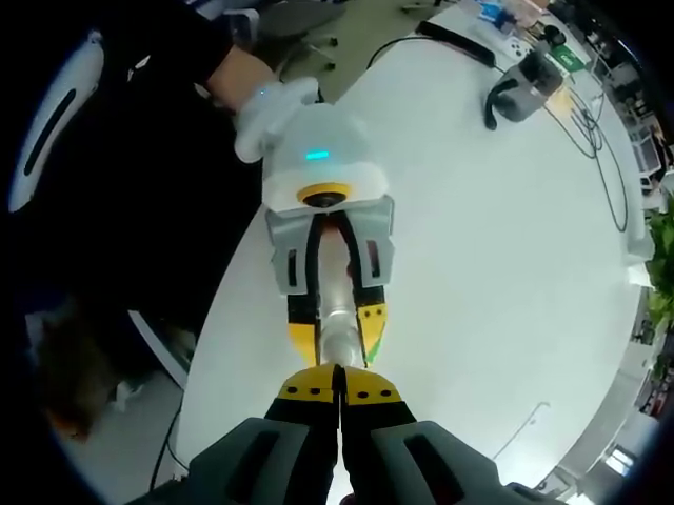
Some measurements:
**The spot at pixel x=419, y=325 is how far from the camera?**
23.1 cm.

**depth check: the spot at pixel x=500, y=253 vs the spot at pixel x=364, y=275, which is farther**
The spot at pixel x=500, y=253.

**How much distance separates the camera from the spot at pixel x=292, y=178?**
9.3 cm.

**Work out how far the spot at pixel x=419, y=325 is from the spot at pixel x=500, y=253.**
13.9 cm.

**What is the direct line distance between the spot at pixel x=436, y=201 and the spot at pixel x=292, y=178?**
18.9 cm.

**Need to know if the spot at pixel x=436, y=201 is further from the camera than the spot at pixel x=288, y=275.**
Yes.

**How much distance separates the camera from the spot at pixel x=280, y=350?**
22.6 cm.

